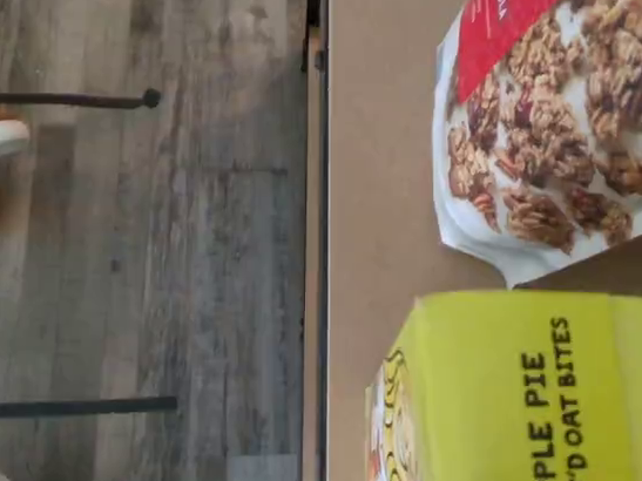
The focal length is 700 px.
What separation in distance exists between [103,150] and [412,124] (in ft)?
2.885

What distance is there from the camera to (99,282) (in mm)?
1036

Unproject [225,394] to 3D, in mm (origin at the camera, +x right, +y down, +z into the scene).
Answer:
(-133, 216, 990)

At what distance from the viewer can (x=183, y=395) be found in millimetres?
987

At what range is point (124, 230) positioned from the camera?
106.4cm

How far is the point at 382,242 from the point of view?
0.966 ft

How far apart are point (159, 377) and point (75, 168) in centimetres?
34.6

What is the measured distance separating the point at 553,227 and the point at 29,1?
3.824 ft

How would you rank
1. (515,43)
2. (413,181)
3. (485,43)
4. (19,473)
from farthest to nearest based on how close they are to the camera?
1. (19,473)
2. (413,181)
3. (485,43)
4. (515,43)

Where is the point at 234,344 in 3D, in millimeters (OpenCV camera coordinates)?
(-124, 149, 1015)

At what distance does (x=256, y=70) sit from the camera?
3.823 ft

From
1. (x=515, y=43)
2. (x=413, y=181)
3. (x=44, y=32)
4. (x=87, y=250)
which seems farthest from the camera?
(x=44, y=32)

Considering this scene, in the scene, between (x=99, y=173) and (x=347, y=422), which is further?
(x=99, y=173)

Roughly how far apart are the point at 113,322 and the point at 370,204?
795mm

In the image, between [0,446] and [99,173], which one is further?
[99,173]

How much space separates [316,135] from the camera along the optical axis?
3.458 feet

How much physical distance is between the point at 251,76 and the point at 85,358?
506mm

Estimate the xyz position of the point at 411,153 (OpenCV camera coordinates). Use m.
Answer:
(0.039, -0.038, 0.308)

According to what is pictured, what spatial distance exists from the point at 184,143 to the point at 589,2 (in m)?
0.969

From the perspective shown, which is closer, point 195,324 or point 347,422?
point 347,422

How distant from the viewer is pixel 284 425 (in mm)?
981

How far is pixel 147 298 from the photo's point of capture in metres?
1.031

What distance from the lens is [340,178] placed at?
0.303 m
